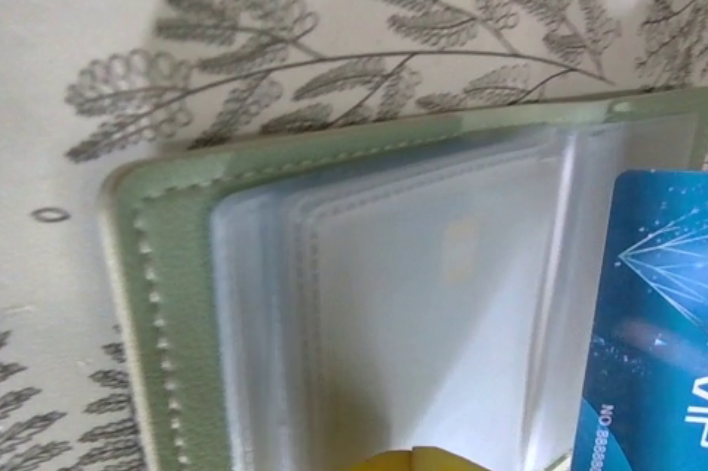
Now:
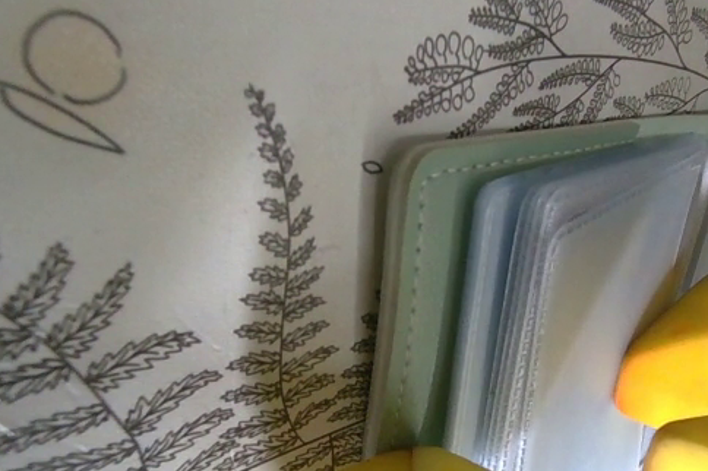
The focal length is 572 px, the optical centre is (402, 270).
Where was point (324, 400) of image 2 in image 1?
[60, 469]
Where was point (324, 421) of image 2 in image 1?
out of view
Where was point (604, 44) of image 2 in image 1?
[384, 41]
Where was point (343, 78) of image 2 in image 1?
out of view
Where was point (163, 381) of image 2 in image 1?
out of view
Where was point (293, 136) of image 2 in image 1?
out of view
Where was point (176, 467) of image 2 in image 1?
out of view
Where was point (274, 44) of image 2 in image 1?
out of view
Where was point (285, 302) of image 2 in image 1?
out of view
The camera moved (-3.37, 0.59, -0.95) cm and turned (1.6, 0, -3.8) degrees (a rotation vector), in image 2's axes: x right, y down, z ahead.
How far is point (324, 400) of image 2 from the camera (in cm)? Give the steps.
Same point in image 1: (60, 469)
Lens distortion: small
Without the rotation = (60, 469) rotated by (-1.6, 0, 3.8) degrees = (44, 464)
Disparity in x = 44 − 324 = -280 px
Pixels from centre = 44 − 402 = -358 px
Depth = (focal length × move right − pixels from centre × move ahead) ÷ disparity = (572 × (-3.37) − (-358) × (-0.95)) ÷ (-280) = (-1927.64 − 340.1) ÷ (-280) = -2267.74 ÷ (-280) = 8.1 cm
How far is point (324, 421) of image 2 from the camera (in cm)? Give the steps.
Same point in image 1: out of view, so can't triangulate
Depth by eye ≈ 8.1 cm
